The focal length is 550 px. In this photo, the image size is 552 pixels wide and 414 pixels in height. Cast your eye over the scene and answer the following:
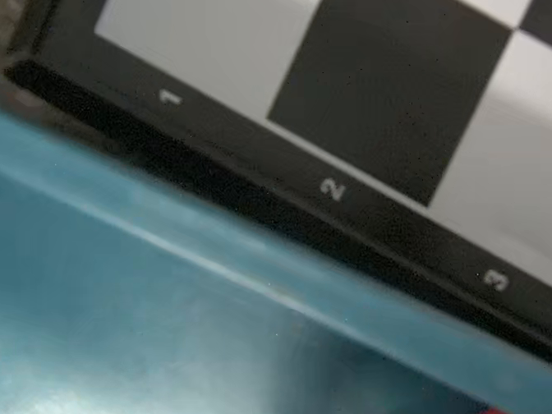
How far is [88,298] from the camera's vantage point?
0.133 m

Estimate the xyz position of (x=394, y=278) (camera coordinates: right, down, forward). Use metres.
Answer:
(0.021, 0.012, 0.094)

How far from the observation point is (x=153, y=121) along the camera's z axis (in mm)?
103

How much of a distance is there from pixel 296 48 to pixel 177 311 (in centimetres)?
6.2

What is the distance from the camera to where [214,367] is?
127 millimetres

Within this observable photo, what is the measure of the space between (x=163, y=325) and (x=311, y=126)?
0.058 metres

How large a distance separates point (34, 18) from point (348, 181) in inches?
2.42

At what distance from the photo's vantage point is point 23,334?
0.136 metres

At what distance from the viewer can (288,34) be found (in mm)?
97

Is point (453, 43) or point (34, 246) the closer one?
point (453, 43)

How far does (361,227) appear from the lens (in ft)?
0.311

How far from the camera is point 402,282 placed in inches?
3.70

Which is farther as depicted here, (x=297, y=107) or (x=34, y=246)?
(x=34, y=246)

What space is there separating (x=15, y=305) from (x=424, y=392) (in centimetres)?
9.4

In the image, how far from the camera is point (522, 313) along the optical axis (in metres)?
0.089

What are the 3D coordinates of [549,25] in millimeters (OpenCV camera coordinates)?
(46, -28, 88)

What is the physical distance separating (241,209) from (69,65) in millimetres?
38

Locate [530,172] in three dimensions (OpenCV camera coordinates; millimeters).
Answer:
(43, -5, 88)

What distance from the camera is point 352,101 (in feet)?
0.312
